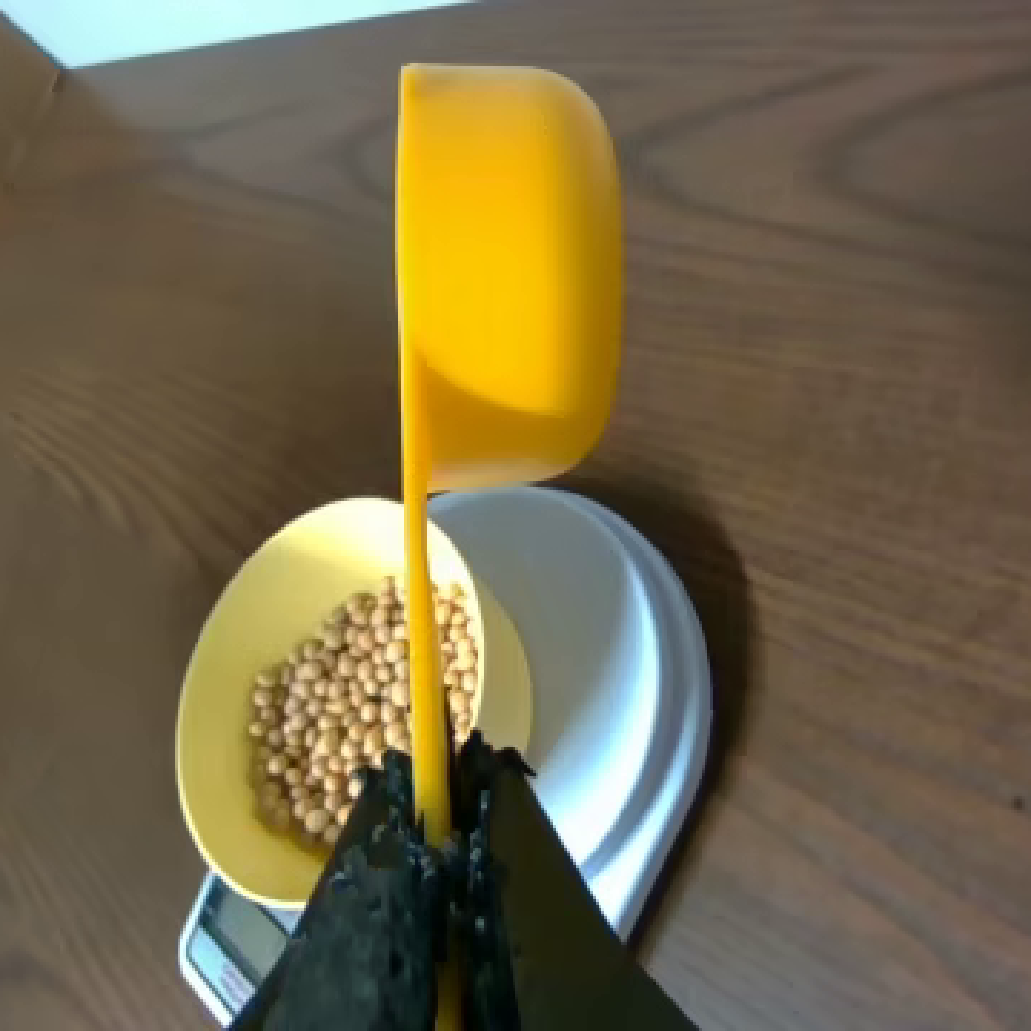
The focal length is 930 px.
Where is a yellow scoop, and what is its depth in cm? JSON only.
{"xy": [505, 167], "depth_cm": 11.2}
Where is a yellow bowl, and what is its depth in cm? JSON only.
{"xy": [327, 557], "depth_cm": 30.9}
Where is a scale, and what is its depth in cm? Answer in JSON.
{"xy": [582, 582], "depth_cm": 28.2}
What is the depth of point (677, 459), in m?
0.33
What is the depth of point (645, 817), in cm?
25.9
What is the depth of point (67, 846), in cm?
44.0
